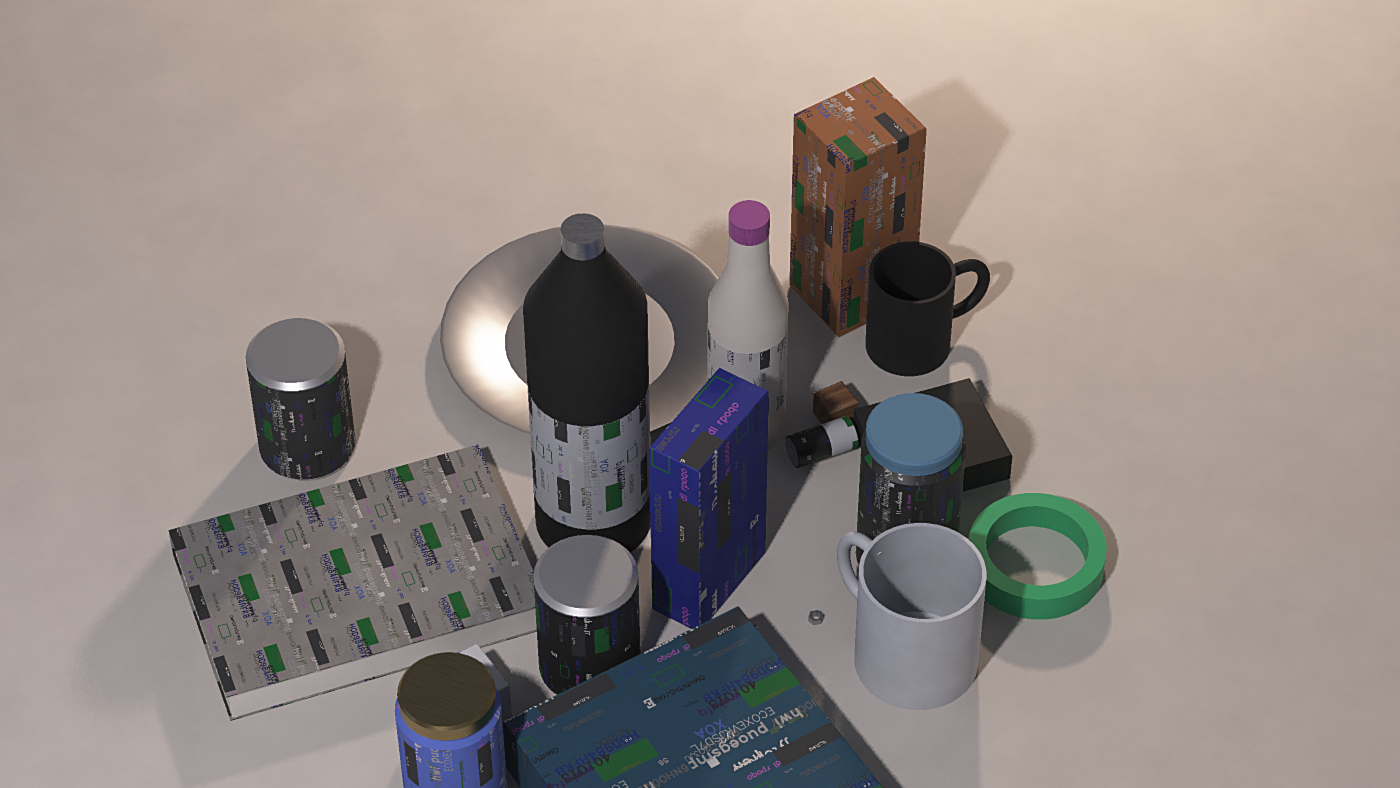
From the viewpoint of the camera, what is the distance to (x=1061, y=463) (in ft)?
8.556

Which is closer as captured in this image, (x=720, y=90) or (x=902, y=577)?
(x=902, y=577)

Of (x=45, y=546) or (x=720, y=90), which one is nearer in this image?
(x=45, y=546)

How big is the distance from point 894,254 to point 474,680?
0.556 metres

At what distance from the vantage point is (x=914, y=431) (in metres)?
2.433

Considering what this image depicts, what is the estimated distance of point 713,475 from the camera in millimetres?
2389

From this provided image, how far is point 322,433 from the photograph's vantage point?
8.398 ft

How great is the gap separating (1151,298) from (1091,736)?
1.442ft

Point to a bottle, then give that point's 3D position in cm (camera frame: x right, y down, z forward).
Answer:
(588, 392), at (-7.9, -0.1, 240.1)

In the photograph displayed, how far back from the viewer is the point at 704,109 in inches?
113.06

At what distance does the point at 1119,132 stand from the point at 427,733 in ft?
2.956

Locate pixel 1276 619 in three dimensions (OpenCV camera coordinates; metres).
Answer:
(0.425, 0.166, 2.506)

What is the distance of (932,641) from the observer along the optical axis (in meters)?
2.392

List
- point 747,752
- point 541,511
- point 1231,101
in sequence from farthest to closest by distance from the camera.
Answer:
point 1231,101 > point 541,511 > point 747,752

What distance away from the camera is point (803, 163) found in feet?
8.580

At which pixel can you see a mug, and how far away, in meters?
(919, 589), 2.487 meters

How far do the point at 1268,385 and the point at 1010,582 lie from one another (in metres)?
0.307

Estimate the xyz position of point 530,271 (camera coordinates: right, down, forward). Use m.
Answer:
(-0.136, -0.098, 2.731)

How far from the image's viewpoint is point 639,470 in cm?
249.2
